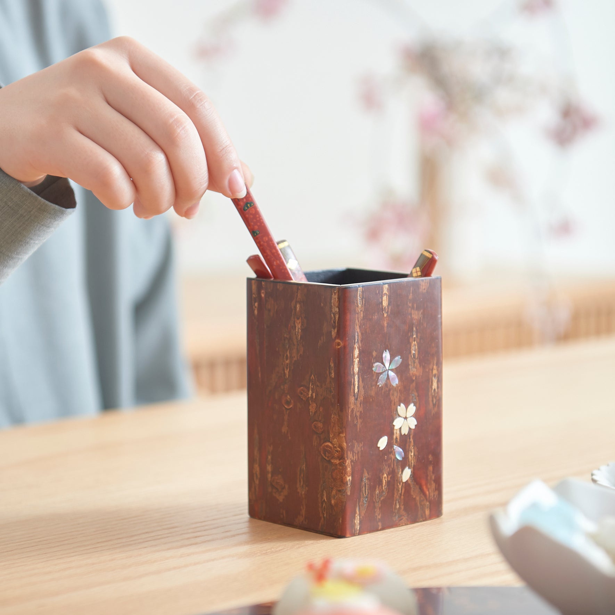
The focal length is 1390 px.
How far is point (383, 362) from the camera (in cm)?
60.9
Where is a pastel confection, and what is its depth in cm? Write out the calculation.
Location: (346, 589)
Endpoints: (283, 593), (406, 585)
Size in pixels = √((406 - 283)² + (593 - 585)²) = 123 px
Actual size ≈ 4.1 cm
Depth = focal length × actual size / size in pixels = 1390 × 4.1 / 123 = 46.3 cm
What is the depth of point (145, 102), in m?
0.582
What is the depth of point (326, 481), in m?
0.606
